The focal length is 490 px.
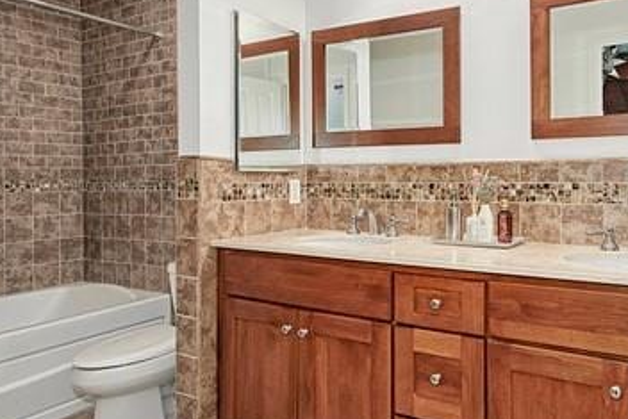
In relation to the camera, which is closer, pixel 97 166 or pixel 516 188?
pixel 516 188

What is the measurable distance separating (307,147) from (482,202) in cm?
99

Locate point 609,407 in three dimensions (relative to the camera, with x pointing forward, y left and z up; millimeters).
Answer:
(1218, -779, -525)

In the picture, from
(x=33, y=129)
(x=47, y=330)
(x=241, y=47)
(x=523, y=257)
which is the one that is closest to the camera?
(x=523, y=257)

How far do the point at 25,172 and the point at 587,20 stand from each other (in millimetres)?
3454

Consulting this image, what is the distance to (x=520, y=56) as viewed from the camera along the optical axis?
187 cm

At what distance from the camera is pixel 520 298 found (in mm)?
1366

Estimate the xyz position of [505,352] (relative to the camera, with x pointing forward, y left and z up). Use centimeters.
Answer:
(140, -57, -42)

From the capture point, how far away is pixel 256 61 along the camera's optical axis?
2316 millimetres

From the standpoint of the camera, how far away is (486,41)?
77.2 inches

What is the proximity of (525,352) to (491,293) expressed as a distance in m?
0.19

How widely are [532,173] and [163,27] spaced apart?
8.28 feet

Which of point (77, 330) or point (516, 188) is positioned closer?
point (516, 188)

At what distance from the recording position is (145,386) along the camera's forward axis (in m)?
2.48

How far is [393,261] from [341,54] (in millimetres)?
1254

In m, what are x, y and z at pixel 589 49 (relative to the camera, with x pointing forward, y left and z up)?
(1.69, -1.06, 0.62)

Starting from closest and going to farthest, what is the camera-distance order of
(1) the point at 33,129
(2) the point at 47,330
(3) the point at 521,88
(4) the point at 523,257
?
(4) the point at 523,257
(3) the point at 521,88
(2) the point at 47,330
(1) the point at 33,129

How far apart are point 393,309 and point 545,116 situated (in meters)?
0.96

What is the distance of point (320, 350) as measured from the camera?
1.85 m

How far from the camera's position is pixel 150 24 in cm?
337

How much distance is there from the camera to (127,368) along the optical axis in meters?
2.39

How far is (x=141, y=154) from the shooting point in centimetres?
345

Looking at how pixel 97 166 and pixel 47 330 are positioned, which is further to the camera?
pixel 97 166
